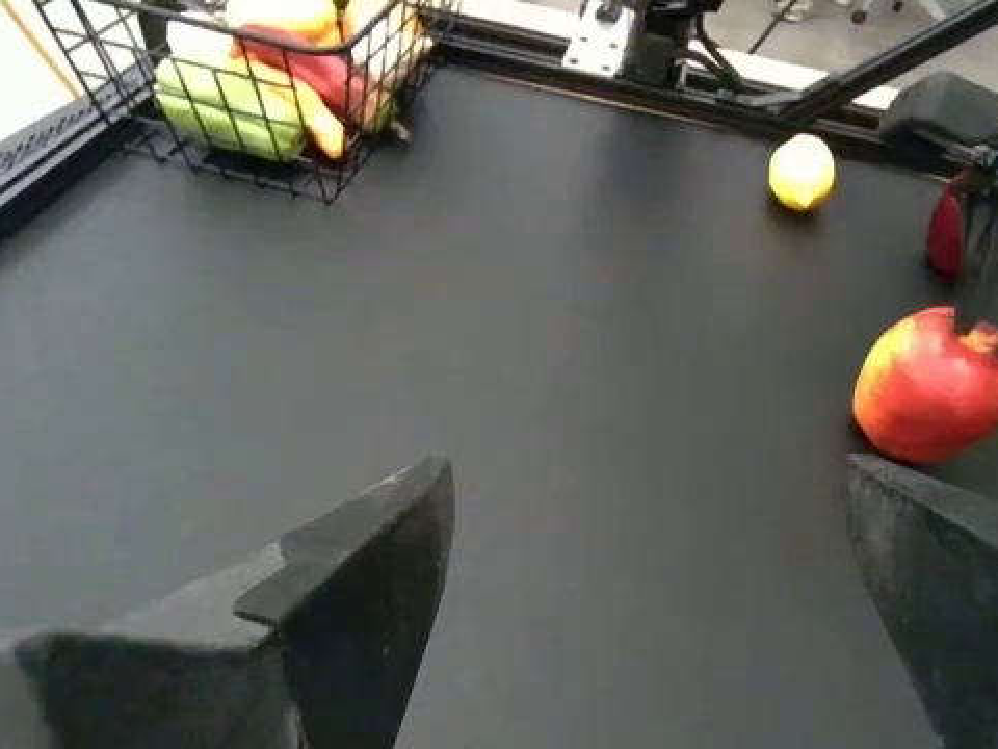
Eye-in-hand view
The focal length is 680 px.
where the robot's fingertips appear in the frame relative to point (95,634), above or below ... above
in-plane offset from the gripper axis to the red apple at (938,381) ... right by 175mm, down by 65mm
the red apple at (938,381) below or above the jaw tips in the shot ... above
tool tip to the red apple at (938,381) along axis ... 236mm
